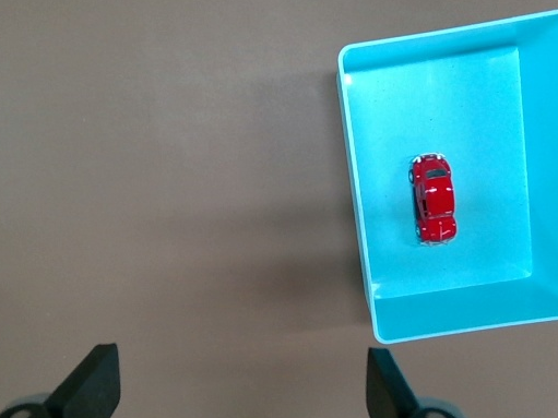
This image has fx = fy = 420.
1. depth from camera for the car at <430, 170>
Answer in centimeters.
50.3 cm
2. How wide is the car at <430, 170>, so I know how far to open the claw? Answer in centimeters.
4.6 cm
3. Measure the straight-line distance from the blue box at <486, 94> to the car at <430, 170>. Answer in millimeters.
123 mm
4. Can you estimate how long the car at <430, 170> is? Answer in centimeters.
10.9 cm
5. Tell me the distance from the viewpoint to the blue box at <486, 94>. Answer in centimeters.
51.8 cm
